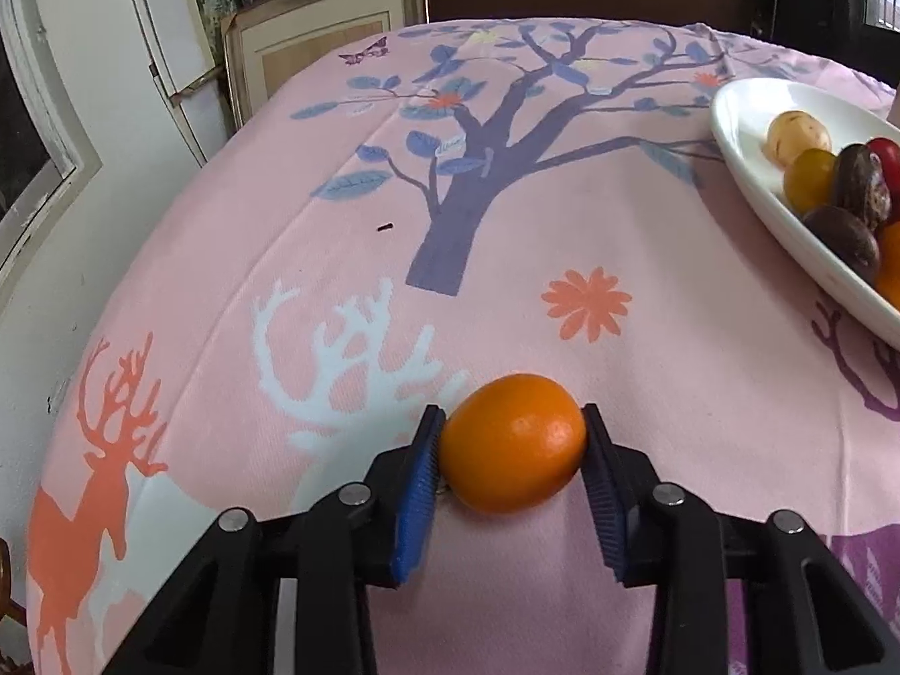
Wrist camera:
- Please report the distance between the lens and the white plate.
A: 19.8 cm
B: 12.2 cm
C: 7.5 cm
D: 4.6 cm
- A
- From where this photo was taken, how far away is the small orange?
A: 18.8 cm
B: 9.8 cm
- B
- For my lab report, what is the width of the small orange?
A: 2.1 cm
B: 4.1 cm
- B
